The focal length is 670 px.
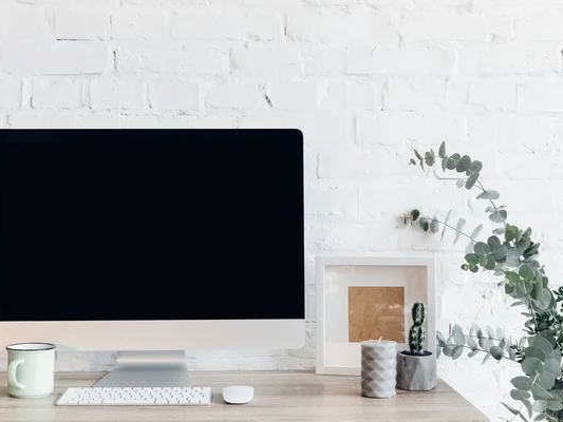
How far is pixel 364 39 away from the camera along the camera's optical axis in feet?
5.58

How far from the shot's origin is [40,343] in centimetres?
142

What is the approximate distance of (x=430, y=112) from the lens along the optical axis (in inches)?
67.1

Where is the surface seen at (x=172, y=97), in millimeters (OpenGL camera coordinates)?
(-271, 283, -1675)

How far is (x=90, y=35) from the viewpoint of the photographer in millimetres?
1665

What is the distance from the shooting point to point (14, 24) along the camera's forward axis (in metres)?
1.66

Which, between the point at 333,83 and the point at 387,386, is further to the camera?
the point at 333,83

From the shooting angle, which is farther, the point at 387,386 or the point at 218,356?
the point at 218,356

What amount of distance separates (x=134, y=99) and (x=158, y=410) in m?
0.78

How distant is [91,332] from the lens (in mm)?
1425

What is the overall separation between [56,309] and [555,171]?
125cm

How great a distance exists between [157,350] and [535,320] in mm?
792

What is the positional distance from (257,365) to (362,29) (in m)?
0.88

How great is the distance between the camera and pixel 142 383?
55.8 inches

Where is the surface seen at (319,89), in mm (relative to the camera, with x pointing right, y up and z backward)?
(95, 306, -1692)

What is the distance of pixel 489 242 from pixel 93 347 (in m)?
0.85

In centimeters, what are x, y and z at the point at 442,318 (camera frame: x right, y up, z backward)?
(40, -27, -170)

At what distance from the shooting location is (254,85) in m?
1.68

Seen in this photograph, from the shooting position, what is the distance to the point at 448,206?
1.70m

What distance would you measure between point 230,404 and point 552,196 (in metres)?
0.98

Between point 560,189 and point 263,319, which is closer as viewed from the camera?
point 263,319
